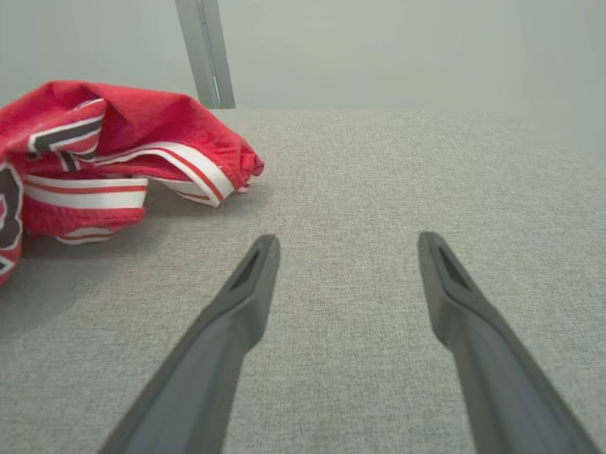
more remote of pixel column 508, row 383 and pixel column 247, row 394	pixel column 247, row 394
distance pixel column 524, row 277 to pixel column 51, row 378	10.5 inches
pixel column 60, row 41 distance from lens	26.7 inches
